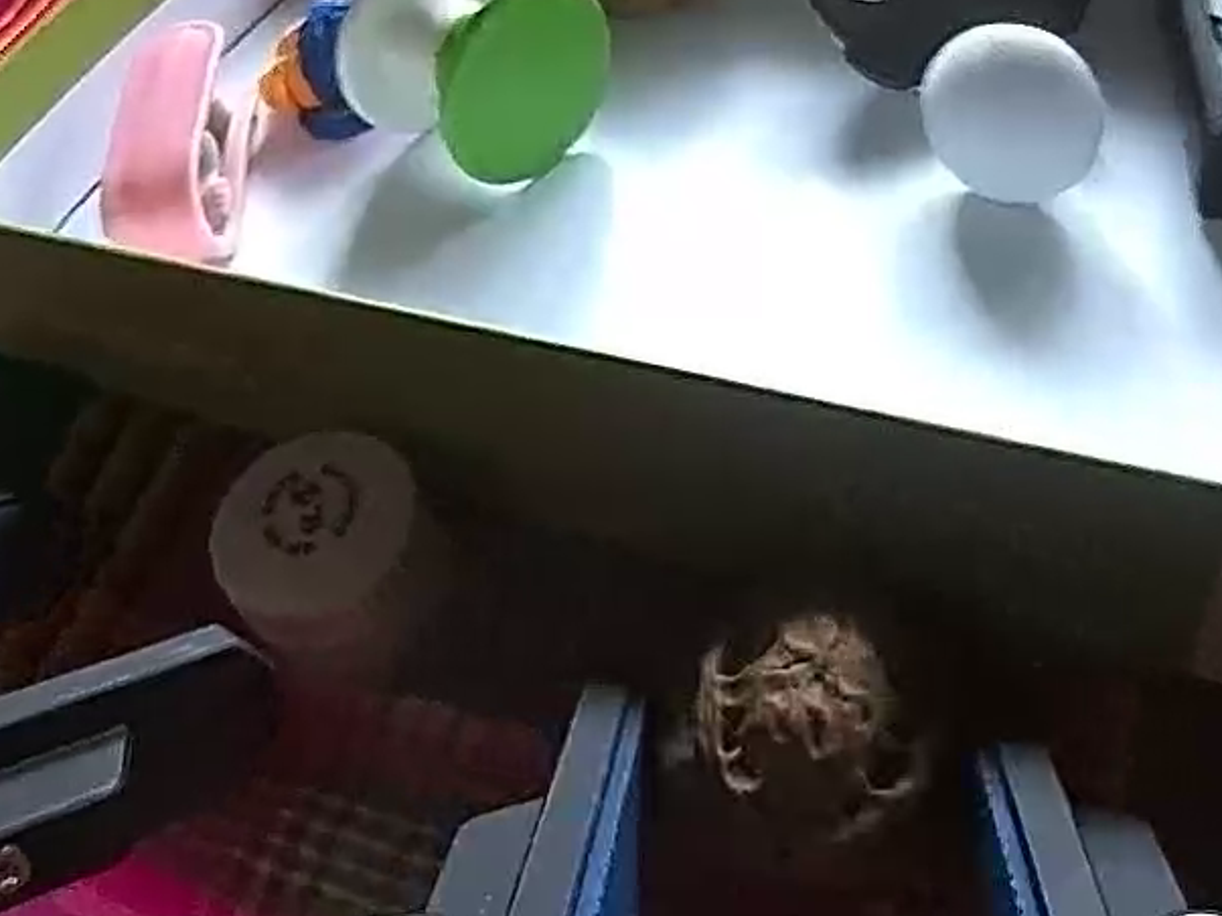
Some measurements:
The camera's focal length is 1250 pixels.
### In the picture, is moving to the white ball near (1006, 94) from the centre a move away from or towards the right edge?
Towards.

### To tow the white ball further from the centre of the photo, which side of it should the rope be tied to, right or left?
Right.

